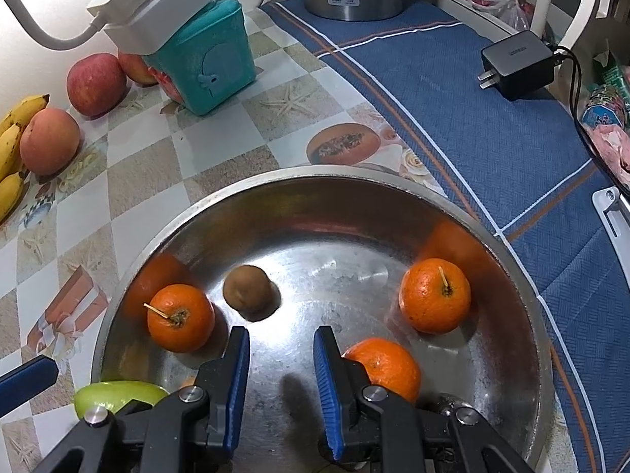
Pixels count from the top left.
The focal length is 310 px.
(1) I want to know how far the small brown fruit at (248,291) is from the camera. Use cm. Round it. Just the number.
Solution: 16
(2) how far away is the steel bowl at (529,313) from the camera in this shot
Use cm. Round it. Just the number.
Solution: 11
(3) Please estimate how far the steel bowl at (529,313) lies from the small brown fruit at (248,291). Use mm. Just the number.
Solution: 142
